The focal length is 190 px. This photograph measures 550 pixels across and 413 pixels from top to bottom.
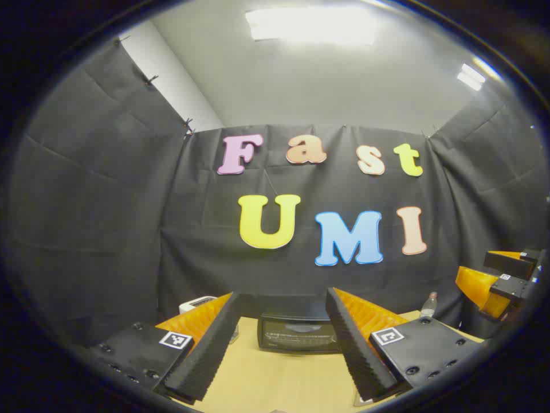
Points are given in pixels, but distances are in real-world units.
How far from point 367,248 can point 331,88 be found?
2351 millimetres

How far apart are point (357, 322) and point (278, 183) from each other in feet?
3.437

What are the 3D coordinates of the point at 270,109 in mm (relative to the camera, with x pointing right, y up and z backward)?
(-81, 1704, -2460)

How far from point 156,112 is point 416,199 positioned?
2027mm

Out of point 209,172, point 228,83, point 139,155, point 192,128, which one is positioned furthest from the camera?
point 228,83

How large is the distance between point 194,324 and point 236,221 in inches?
37.92

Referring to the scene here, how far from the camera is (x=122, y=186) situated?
30.12 inches

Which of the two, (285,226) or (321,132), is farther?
(321,132)

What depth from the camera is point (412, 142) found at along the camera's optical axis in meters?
1.122

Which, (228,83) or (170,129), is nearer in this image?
(170,129)

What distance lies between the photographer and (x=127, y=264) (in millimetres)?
703

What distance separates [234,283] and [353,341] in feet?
3.188

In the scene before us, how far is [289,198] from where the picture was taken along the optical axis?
105.4 centimetres

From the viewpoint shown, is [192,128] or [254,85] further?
[254,85]

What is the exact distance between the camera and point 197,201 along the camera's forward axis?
1.100 m

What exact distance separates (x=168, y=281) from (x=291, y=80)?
2810 mm

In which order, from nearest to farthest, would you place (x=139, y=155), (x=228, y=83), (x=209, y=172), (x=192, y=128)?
(x=139, y=155), (x=209, y=172), (x=192, y=128), (x=228, y=83)

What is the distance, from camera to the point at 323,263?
2.978 feet

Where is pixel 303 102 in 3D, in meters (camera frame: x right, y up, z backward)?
(0.407, 1.729, -2.267)

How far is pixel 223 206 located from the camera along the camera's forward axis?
42.45 inches

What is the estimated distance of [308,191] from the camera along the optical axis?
106.4 cm

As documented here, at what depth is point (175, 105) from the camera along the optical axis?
1.525 meters

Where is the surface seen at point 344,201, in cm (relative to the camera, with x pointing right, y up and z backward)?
(40.6, 3.4, -101.4)
